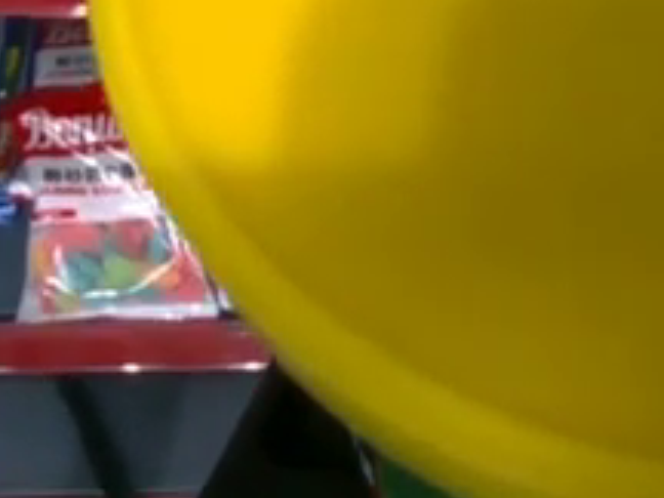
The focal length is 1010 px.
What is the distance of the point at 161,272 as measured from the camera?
72.0 centimetres

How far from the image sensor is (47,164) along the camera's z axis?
28.68 inches

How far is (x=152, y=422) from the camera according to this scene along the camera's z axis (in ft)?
3.617

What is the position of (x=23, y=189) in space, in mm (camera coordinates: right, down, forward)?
(-206, -42, 737)

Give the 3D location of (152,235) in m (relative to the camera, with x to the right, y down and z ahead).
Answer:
(-0.119, -0.010, 0.723)

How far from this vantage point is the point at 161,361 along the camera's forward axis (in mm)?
735

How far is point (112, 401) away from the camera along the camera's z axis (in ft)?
3.652

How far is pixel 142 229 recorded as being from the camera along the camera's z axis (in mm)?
722

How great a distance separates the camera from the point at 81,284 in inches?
28.42

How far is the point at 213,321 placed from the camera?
720 millimetres

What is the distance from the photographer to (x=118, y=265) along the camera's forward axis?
0.721m
